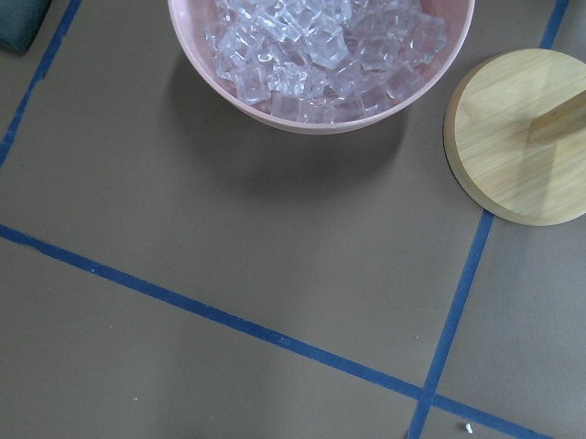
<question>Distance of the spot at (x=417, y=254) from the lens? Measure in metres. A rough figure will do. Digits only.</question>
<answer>0.35</answer>
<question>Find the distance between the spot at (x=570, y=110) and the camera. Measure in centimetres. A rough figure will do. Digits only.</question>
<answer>29</answer>
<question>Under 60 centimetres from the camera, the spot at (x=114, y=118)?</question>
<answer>Yes.</answer>
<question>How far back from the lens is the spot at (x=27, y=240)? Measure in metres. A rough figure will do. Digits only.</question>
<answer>0.35</answer>
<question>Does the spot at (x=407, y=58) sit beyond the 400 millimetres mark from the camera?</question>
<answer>No.</answer>
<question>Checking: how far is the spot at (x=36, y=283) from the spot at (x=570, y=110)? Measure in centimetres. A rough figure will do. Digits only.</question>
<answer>43</answer>
